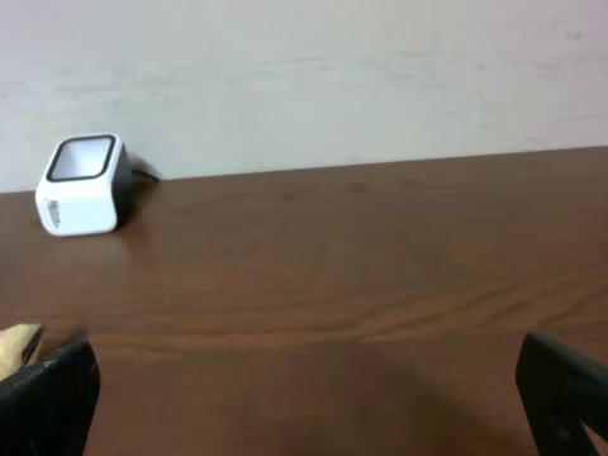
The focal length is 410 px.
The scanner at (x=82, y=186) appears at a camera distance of 452 millimeters.
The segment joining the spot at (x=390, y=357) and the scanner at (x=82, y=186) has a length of 373 millimeters.
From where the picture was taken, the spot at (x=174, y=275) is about 397 millimeters away.
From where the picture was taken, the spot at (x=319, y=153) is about 584 millimeters away.
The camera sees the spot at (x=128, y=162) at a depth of 538 millimeters.
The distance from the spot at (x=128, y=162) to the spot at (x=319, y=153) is 258 millimeters.
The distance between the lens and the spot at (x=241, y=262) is 406 millimeters.
